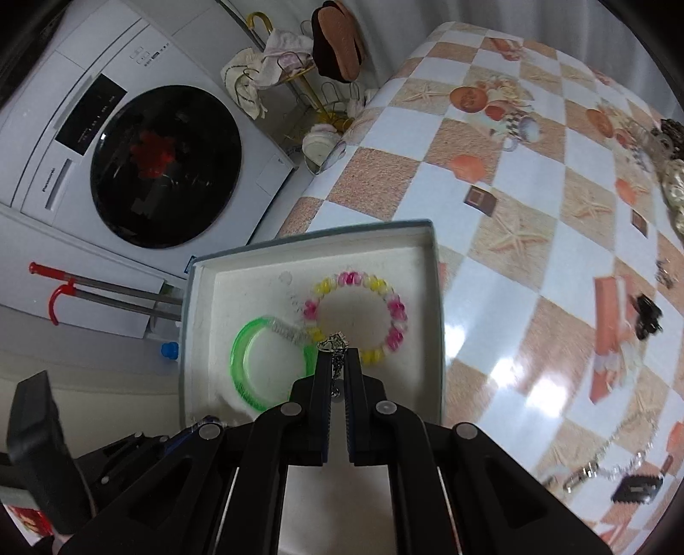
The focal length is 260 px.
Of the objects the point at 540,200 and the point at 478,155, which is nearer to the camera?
the point at 540,200

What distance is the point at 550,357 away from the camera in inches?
5.07

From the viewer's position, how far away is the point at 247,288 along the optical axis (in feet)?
0.745

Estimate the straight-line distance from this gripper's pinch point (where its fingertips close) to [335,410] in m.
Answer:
0.066

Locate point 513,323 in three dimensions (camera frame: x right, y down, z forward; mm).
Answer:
(119, 21, 145)

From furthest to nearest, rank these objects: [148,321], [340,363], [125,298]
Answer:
[148,321]
[125,298]
[340,363]

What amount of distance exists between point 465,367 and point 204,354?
0.728ft

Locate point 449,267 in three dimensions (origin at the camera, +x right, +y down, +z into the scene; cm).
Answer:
(7.9, -1.7, 17.0)

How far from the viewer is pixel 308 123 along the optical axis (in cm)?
106.4

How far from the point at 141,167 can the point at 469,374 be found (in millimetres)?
778

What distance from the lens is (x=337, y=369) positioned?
0.121 meters

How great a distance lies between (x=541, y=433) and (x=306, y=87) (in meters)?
0.938

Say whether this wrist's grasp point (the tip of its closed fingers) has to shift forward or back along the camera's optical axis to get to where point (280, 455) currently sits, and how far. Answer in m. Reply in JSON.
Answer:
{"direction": "back", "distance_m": 0.071}

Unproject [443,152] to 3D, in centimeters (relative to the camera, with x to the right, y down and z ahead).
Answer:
(9.3, -12.0, 19.0)

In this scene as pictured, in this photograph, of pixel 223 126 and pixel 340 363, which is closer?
pixel 340 363

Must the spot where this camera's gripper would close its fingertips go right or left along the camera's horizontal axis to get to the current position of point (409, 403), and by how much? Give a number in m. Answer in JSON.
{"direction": "right", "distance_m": 0.047}

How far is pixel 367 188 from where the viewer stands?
0.208 m

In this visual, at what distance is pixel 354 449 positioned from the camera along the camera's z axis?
64mm

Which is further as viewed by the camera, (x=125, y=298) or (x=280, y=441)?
(x=125, y=298)

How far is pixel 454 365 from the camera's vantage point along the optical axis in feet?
0.510

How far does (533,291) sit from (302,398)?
0.534 feet

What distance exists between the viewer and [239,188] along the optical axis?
810mm

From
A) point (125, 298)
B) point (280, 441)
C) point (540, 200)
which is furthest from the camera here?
point (125, 298)

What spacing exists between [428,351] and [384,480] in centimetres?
9.7

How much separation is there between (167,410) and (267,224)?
2.468 feet

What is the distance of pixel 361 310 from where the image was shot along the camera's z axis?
18.1cm

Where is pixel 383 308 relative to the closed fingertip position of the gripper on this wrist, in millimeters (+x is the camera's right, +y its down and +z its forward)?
(31, -25, 46)
